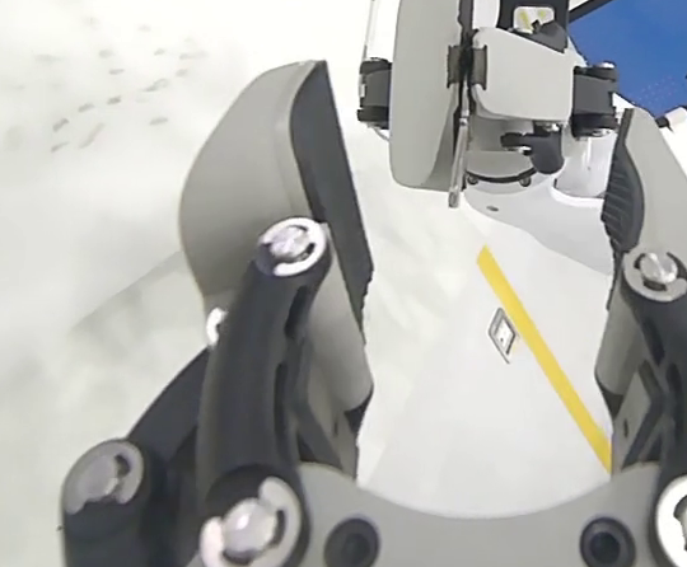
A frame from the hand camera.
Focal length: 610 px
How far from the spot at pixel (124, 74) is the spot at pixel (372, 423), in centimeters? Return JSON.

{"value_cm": 24.3}

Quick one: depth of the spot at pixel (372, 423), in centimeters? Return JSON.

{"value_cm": 40.5}

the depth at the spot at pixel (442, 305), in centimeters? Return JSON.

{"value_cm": 49.4}

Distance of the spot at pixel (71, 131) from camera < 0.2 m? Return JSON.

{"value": false}

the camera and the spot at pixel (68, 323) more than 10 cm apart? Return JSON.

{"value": true}

